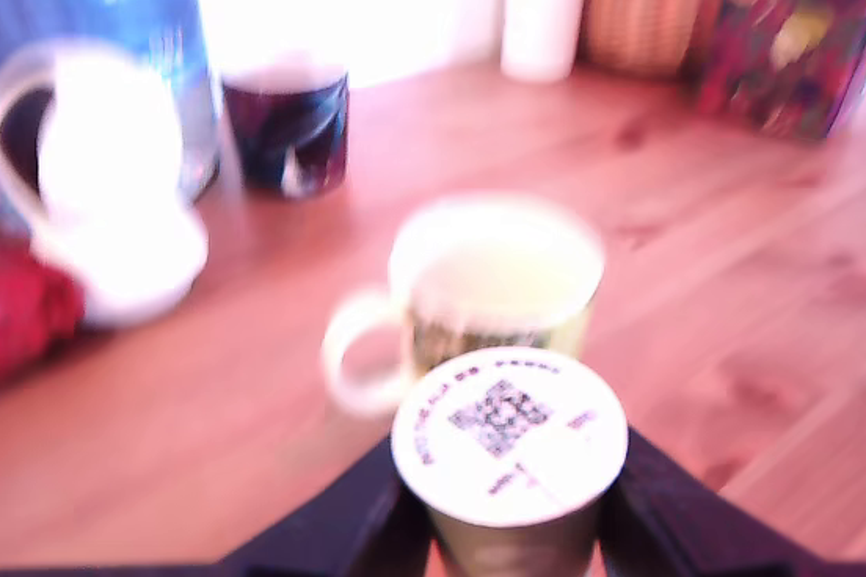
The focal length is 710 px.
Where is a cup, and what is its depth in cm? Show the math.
Pixel: (512, 435)
Endpoints: (435, 524), (626, 437)
Apparent size = √((626 - 435)² + (524 - 437)²) = 210 px
True size ≈ 2.9 cm
Distance from the camera = focal length × true size / apparent size = 710 × 2.9 / 210 = 9.8 cm
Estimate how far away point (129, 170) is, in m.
0.319
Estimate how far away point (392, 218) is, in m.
0.446
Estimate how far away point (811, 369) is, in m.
0.350
